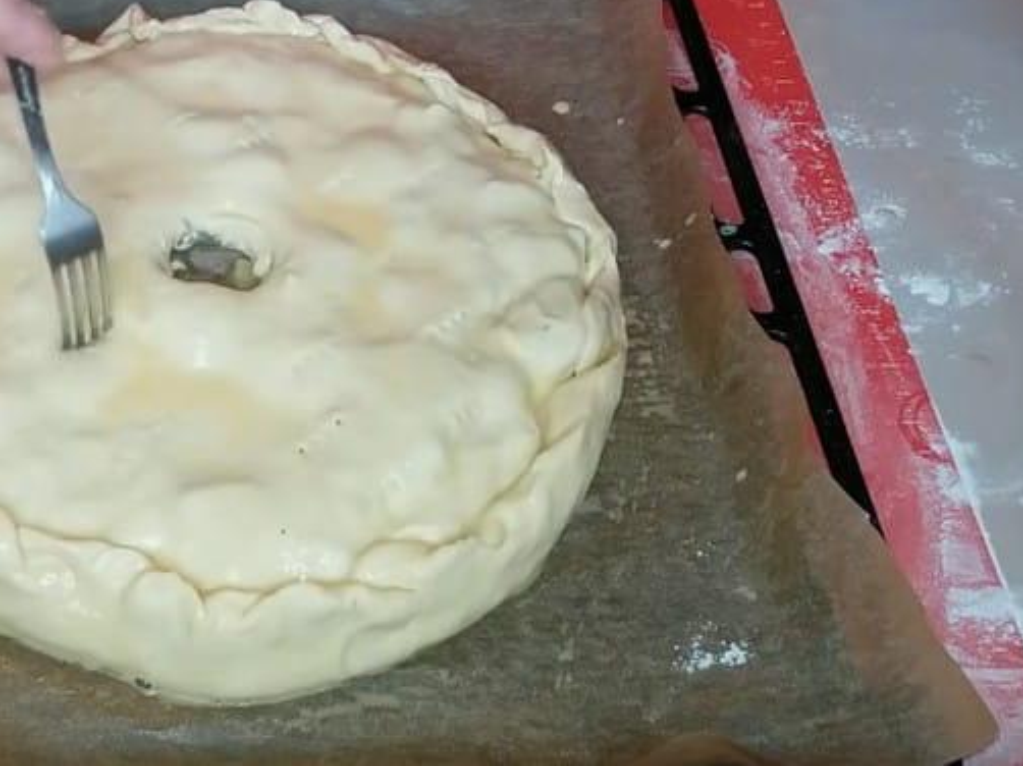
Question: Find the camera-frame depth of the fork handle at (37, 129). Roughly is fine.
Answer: 90 centimeters

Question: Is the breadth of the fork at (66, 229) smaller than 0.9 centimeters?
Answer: No

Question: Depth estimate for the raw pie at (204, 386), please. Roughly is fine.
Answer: 92 centimeters

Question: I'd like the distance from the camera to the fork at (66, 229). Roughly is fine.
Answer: 92 centimeters

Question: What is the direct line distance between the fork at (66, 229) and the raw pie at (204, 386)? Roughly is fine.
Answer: 8 centimeters

